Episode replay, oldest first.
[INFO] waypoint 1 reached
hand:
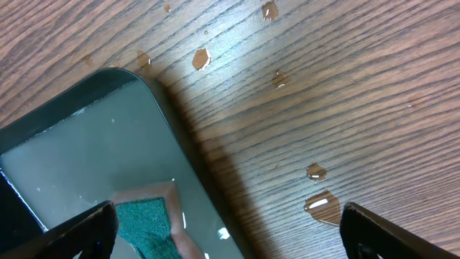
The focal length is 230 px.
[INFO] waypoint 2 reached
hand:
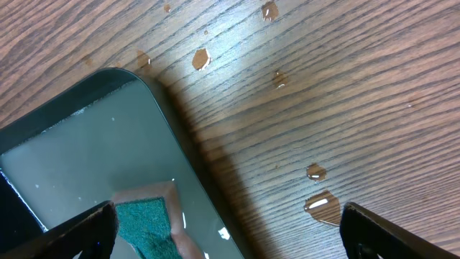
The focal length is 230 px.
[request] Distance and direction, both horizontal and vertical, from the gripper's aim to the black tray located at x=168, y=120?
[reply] 4.0 centimeters left, 1.2 centimeters up
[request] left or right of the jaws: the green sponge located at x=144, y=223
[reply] left
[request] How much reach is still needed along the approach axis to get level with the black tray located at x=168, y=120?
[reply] 7.0 centimeters
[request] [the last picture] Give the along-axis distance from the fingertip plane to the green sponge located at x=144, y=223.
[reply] 6.5 centimeters
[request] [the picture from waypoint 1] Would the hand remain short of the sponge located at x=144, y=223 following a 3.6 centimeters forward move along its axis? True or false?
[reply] true
